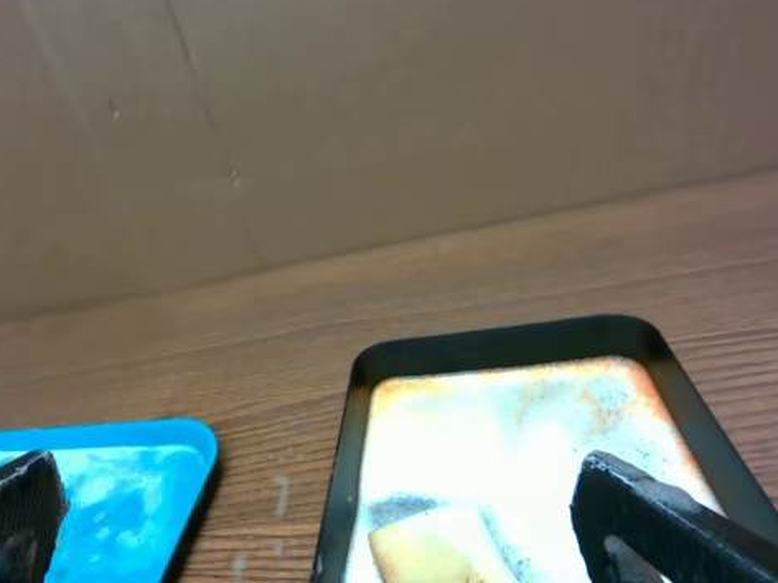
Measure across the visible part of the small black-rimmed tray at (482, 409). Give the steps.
Real size ~ 20.0 cm
Edges: (332, 477), (723, 433)
Apparent size = sqrt((723 - 332)**2 + (477 - 433)**2) = 393 px
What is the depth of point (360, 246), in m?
0.639
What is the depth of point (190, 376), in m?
0.494
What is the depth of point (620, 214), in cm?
54.7
